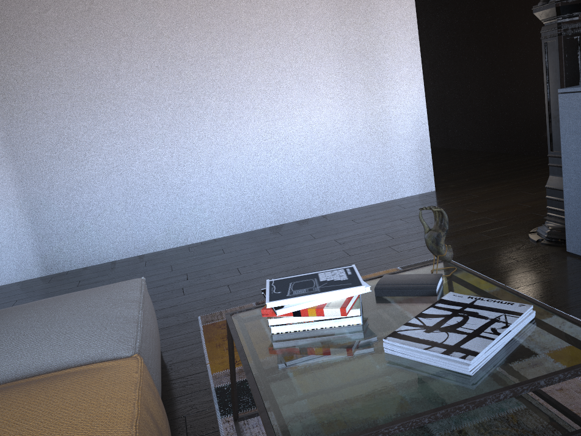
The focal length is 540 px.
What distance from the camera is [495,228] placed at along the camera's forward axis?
11.4 ft

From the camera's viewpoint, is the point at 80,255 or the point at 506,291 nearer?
the point at 506,291

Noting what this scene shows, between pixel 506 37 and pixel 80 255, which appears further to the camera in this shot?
pixel 506 37

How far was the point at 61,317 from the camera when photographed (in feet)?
6.33

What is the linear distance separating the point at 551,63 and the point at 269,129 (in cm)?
223

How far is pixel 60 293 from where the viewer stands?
3.68 meters

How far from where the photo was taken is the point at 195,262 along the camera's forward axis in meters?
3.90

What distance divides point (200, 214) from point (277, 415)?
349 cm

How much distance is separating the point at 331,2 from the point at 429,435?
153 inches

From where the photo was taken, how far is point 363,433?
3.15ft

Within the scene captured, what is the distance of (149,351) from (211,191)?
8.81ft

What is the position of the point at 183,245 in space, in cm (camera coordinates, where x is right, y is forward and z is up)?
(-88, 447, -23)

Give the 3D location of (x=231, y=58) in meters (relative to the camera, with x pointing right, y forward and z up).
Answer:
(-0.46, 4.31, 1.26)

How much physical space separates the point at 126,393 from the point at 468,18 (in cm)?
634

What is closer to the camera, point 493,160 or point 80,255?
point 80,255

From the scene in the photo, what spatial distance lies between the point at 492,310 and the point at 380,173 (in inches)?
139

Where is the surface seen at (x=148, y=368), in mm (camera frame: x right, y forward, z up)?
(-456, 1739, -484)

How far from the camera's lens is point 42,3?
12.9 feet

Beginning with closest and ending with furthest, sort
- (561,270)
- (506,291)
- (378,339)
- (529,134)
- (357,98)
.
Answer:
(378,339), (506,291), (561,270), (357,98), (529,134)

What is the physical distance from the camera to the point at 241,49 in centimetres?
431

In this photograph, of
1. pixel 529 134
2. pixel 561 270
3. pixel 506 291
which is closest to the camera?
pixel 506 291

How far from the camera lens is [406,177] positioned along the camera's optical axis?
15.8 feet

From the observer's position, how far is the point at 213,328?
261 cm
